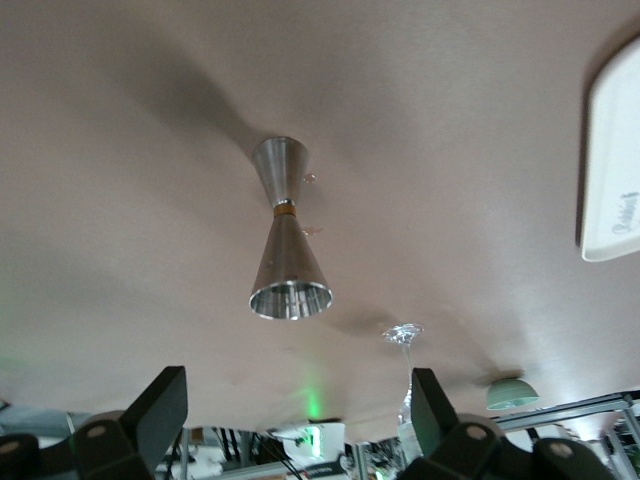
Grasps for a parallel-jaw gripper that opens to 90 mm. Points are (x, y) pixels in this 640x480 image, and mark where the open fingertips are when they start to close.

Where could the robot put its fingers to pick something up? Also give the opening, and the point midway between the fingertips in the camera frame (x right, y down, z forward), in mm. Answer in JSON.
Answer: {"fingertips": [[230, 262], [343, 252]], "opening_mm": 68, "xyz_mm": [-21, 8, 234]}

